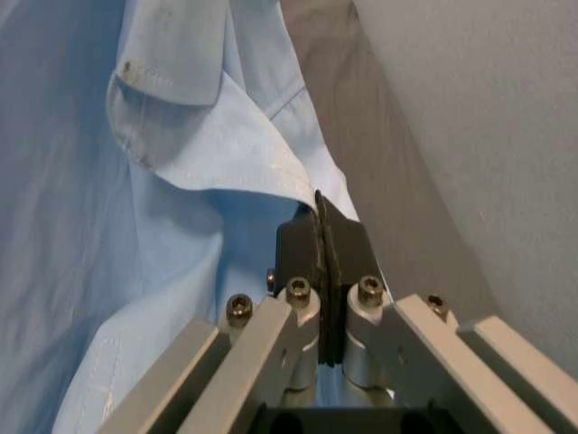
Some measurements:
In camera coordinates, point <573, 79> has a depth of 0.31 meters.
